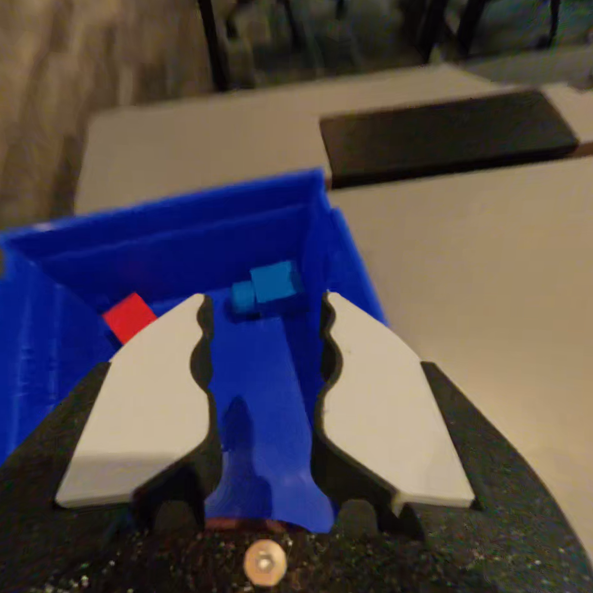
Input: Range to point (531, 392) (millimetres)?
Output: Around 266 mm.
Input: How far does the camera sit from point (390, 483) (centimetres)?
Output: Around 6.3 cm.
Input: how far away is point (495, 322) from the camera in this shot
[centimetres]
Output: Around 29.4 cm.
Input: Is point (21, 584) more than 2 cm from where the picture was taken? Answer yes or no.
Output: Yes.
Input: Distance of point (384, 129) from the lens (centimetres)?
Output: Around 41.2 cm.
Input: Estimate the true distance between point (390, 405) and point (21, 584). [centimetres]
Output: Around 7.4 cm.
